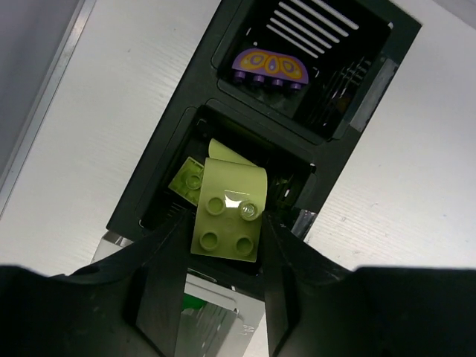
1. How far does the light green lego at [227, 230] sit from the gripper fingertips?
0.5 in
